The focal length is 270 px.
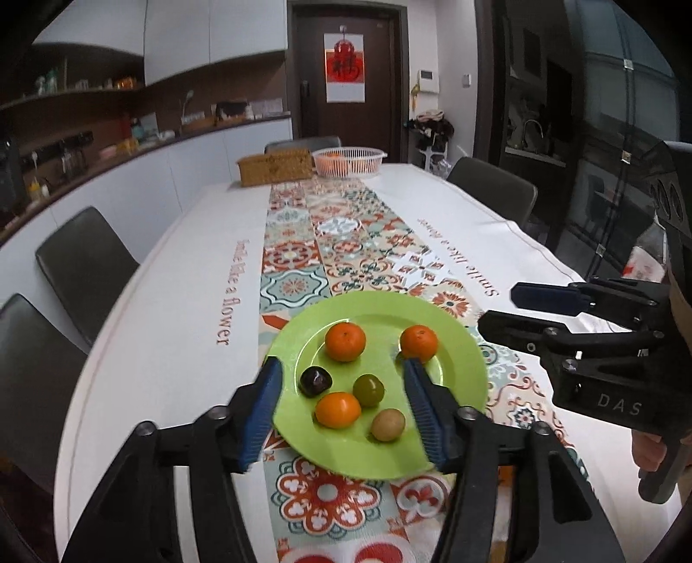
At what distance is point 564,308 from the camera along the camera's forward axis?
0.127 m

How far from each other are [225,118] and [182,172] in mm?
493

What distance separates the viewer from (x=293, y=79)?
4.969 ft

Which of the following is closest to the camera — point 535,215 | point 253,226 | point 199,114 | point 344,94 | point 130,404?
point 130,404

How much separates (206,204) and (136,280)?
16.17 inches

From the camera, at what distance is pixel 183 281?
0.404 m

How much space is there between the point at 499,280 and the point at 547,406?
0.226 metres

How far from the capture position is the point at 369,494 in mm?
166

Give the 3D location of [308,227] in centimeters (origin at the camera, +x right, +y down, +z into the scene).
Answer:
(-7.1, -13.8, 53.4)

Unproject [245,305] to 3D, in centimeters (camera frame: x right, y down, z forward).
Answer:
(-13.4, 1.5, 34.9)

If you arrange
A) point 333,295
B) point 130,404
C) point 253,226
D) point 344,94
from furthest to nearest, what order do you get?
1. point 344,94
2. point 253,226
3. point 333,295
4. point 130,404

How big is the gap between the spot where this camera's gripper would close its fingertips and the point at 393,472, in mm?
111

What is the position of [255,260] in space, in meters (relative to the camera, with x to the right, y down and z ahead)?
(-0.151, -0.059, 0.442)

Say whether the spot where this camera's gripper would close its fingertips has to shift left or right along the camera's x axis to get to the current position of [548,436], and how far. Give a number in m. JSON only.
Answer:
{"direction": "right", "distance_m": 0.063}

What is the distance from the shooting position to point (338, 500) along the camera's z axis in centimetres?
16.3

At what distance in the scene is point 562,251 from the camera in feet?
3.658

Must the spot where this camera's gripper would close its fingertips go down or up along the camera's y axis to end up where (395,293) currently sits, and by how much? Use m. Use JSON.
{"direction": "up", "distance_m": 0.035}

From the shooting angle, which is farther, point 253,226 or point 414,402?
point 253,226

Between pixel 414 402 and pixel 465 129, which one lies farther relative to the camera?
pixel 465 129

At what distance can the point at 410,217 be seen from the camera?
0.567 metres

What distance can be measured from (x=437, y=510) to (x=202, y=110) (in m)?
2.318

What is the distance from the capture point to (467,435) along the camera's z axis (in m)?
0.066

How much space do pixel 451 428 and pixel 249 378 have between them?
234 millimetres

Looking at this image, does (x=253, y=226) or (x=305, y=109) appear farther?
(x=305, y=109)

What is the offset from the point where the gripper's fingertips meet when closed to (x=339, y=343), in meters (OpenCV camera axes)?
(-0.003, 0.012, 0.121)

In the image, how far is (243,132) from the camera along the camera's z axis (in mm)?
1452

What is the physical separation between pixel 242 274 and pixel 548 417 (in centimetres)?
46.3
